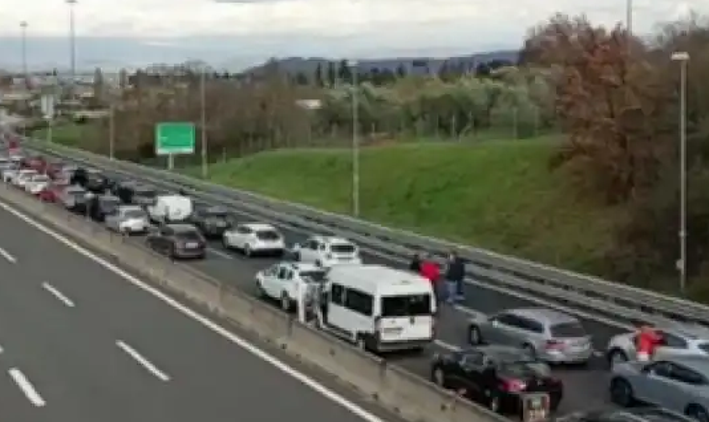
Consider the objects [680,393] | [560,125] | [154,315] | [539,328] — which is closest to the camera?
[680,393]

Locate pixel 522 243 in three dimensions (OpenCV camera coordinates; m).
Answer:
(6.19, 1.20, 47.71)

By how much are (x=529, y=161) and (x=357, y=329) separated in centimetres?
3464

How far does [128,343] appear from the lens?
2676 cm

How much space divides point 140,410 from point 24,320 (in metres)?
8.86

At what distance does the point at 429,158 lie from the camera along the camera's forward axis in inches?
2509

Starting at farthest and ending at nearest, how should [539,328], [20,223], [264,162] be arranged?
[264,162]
[20,223]
[539,328]

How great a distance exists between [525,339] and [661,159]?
19.8m

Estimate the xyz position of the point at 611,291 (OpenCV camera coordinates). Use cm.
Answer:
(623, 195, 3151)

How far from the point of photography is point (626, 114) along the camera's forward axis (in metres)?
46.7

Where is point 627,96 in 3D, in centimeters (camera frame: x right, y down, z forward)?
(985, -415, 4671)

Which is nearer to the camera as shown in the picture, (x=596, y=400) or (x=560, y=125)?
(x=596, y=400)

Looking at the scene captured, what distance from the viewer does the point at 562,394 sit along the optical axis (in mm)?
22117

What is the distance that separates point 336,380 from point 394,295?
2.37m

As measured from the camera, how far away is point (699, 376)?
21.2 metres

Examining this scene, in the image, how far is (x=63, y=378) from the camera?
23500 millimetres

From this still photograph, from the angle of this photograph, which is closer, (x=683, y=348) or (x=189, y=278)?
(x=683, y=348)

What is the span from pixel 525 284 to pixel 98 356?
42.6 ft

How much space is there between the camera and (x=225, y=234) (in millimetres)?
42419

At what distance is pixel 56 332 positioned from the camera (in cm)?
2776

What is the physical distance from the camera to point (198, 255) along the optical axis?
38784mm

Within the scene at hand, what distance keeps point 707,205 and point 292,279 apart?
47.4 ft

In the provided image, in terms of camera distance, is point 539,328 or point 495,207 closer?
point 539,328
